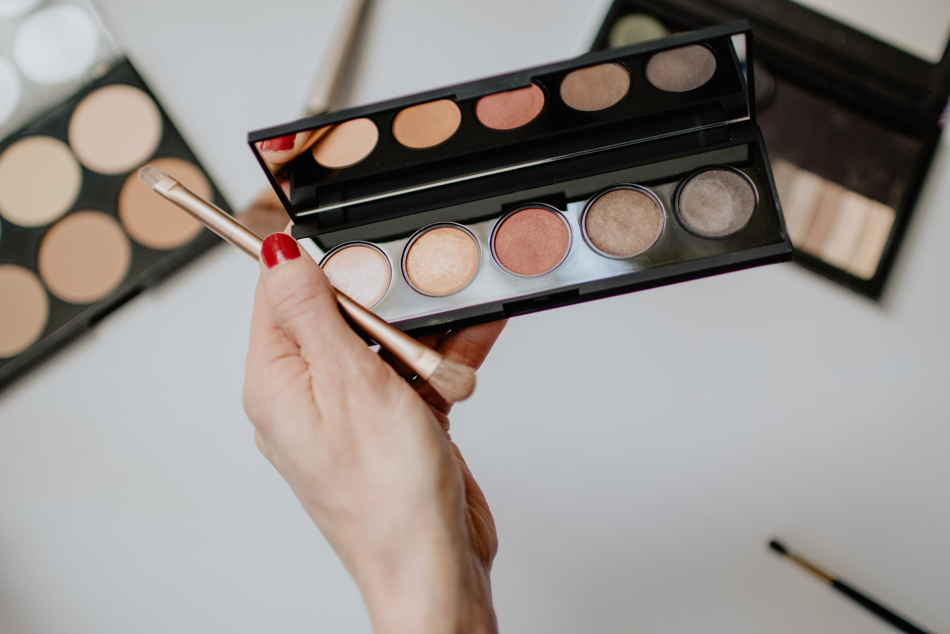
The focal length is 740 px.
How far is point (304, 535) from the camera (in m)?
0.30
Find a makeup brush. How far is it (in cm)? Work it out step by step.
Pixel: (367, 322)
Edges: (141, 168), (472, 391)
Size in pixels = sqrt((472 - 141)**2 + (391 - 168)**2) = 399 px
True size ~ 11.4 cm
Distance from the camera = focal length * true size / size in pixels = 740 * 11.4 / 399 = 21.1 cm
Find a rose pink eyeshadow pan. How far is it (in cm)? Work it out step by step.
Pixel: (531, 241)
Edges: (494, 252), (569, 232)
Size in pixels = sqrt((569 - 494)**2 + (252 - 232)**2) = 78 px
True size ~ 2.6 cm
Distance from the camera = focal length * true size / size in pixels = 740 * 2.6 / 78 = 24.7 cm
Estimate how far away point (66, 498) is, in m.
0.31
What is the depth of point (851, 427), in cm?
29.5
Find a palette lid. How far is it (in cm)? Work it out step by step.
Pixel: (500, 127)
Edges: (272, 184), (739, 70)
Size in pixels = sqrt((739 - 272)**2 + (184 - 70)**2) = 481 px
True size ~ 15.7 cm
Distance from the camera = focal length * true size / size in pixels = 740 * 15.7 / 481 = 24.2 cm
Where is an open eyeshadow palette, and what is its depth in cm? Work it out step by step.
Pixel: (535, 185)
Edges: (292, 216), (763, 155)
Size in pixels = sqrt((763 - 292)**2 + (216 - 155)**2) = 475 px
True size ~ 15.7 cm
Distance from the camera = focal length * true size / size in pixels = 740 * 15.7 / 475 = 24.5 cm
